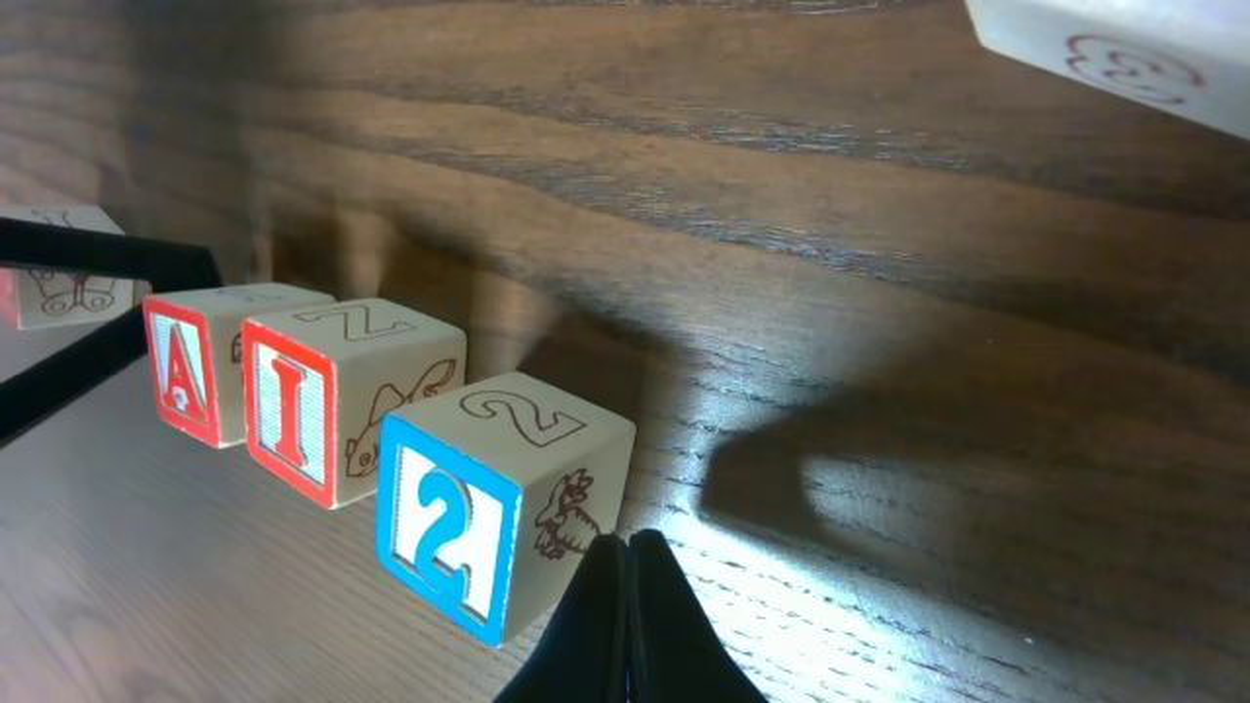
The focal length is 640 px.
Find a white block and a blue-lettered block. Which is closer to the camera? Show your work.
White block: pixel (1161, 51), depth ≈ 4.6 cm
Blue-lettered block: pixel (504, 455), depth ≈ 9.1 cm
Compare the depths: 4.6 < 9.1
Closer: white block
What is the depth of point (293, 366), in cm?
11.0
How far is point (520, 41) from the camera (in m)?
0.11
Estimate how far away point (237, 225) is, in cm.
17.0
